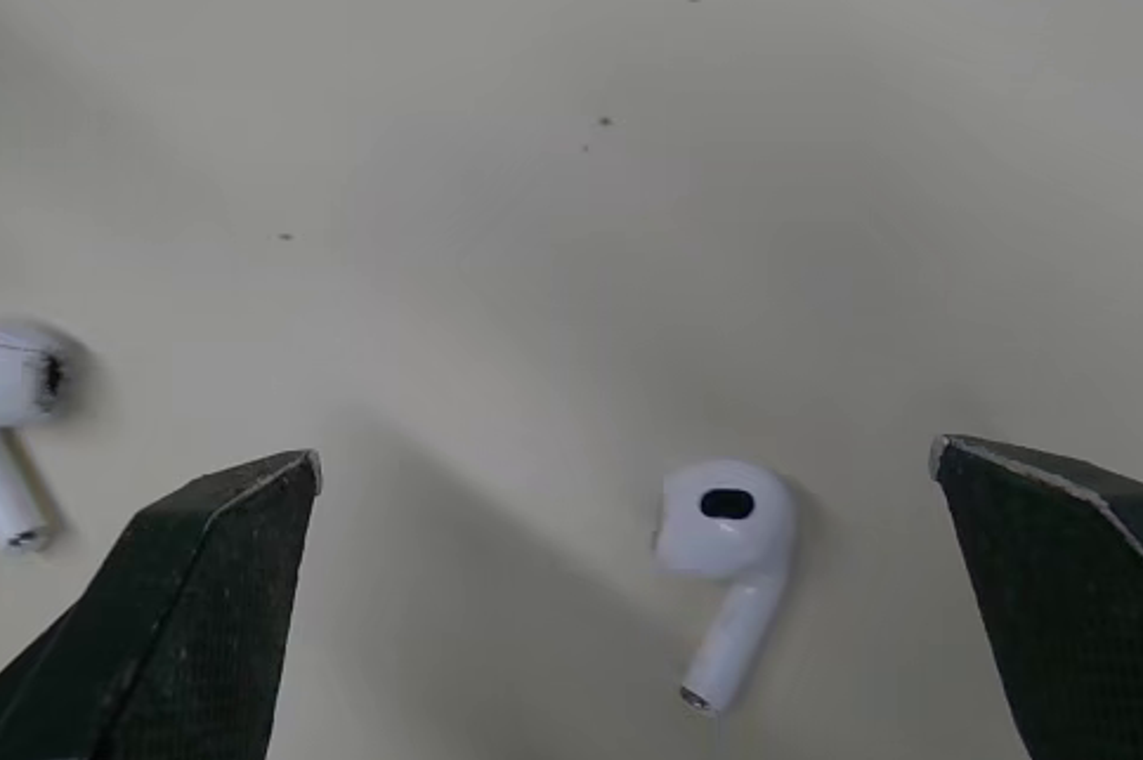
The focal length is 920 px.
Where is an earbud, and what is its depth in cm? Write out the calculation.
Position in the image: (726, 510)
Edge pixels: (726, 461), (726, 709)
Size in pixels = 709 - 461 = 248 px
Real size ≈ 3.1 cm
Depth = focal length · real size / size in pixels = 920 · 3.1 / 248 = 11.5 cm
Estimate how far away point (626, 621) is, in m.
0.120
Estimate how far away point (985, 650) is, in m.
0.111
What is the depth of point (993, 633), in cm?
8.9
